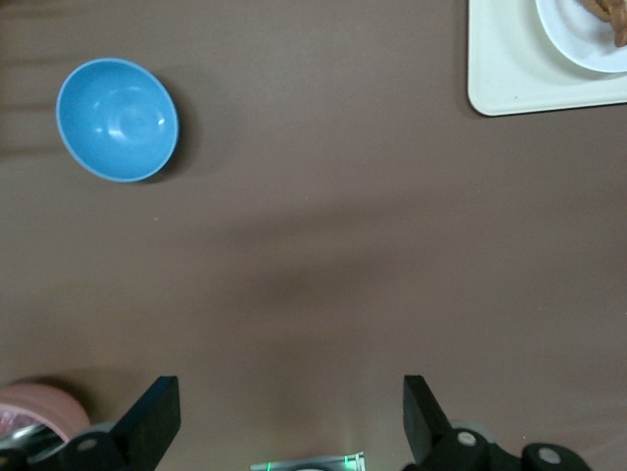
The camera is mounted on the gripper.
How far away from the viewer does the spot at pixel (261, 453) sit? (Unit: inches)

approx. 24.8in

From this vantage point, how far off is the spot at pixel (420, 408)? (Unit: inches)

approx. 4.8in

Say the depth of the spot at pixel (267, 266). (Unit: inches)

approx. 21.3in

Find the difference in distance from the camera, the spot at pixel (81, 403) versus the spot at pixel (195, 171). (Unit: inches)

approx. 3.7in

I want to know how far the spot at pixel (319, 114) is from the camera. (Unit: inches)

approx. 19.1in

Quick one: depth of the spot at pixel (400, 426)? (Unit: inches)

approx. 24.4in

